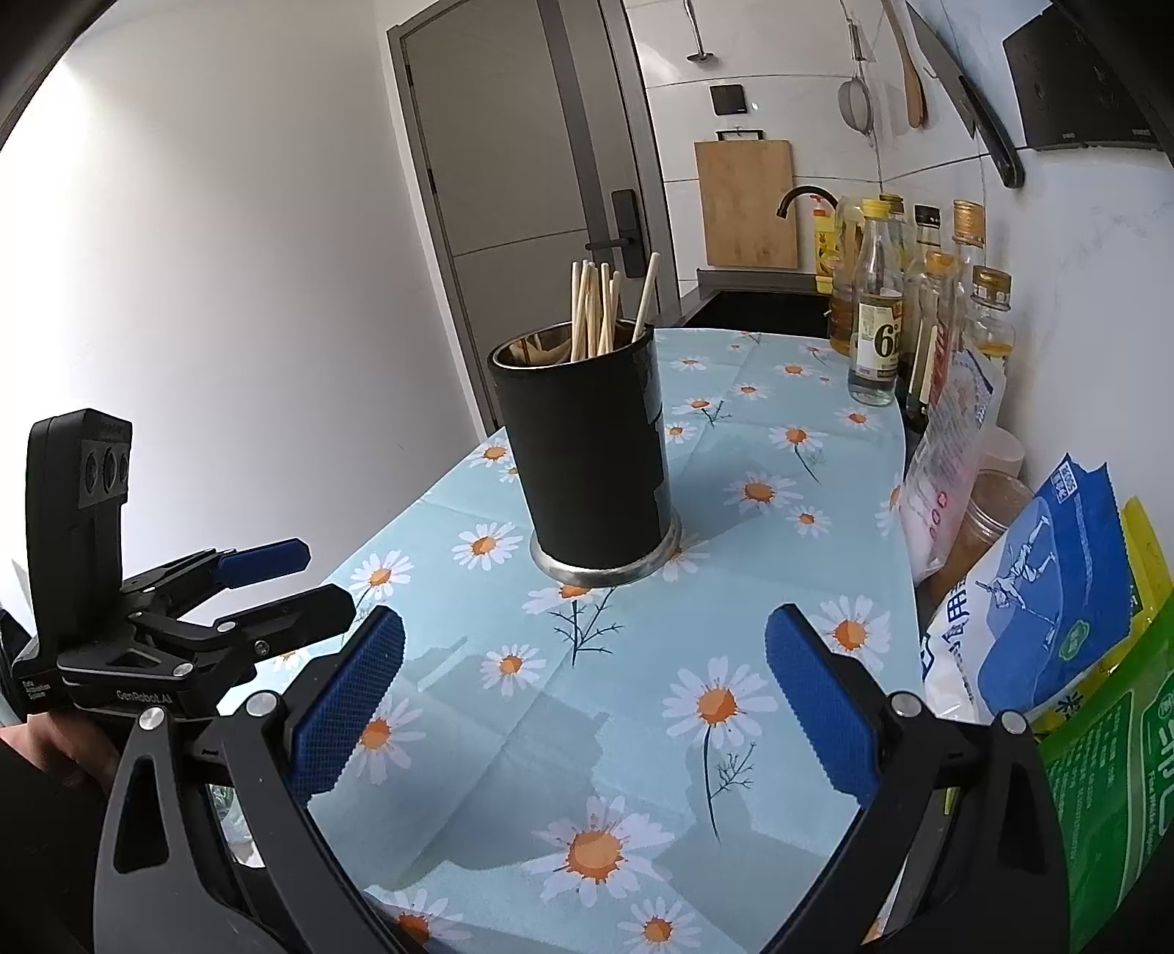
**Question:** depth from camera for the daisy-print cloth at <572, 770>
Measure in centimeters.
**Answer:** 20.4 centimeters

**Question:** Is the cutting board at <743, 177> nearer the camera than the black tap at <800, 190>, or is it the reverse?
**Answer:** The black tap

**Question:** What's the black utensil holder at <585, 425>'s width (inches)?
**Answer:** 3.8 inches

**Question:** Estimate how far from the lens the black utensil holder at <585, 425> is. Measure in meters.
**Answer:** 0.252 meters

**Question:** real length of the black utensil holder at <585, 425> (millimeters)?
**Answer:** 193 millimeters

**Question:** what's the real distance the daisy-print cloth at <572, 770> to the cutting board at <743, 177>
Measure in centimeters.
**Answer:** 124.9 centimeters

